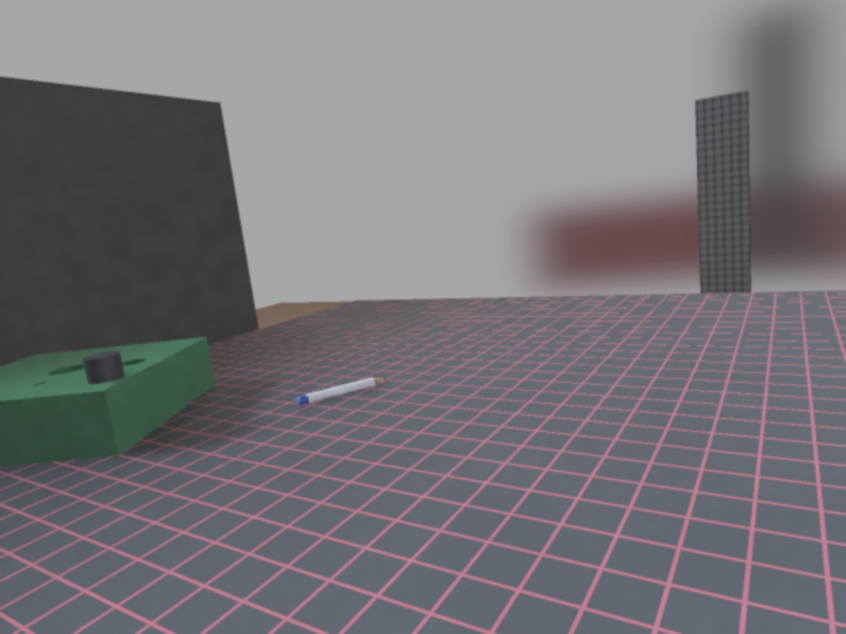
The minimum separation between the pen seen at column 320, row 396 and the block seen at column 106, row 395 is 12.7 centimeters.
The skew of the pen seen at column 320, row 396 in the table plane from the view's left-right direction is 29 degrees.
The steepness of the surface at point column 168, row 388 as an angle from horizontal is 90 degrees.
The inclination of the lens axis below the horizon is 10 degrees.
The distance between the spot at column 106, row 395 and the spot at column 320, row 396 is 18.2 centimeters.
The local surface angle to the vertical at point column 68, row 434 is 0 degrees.
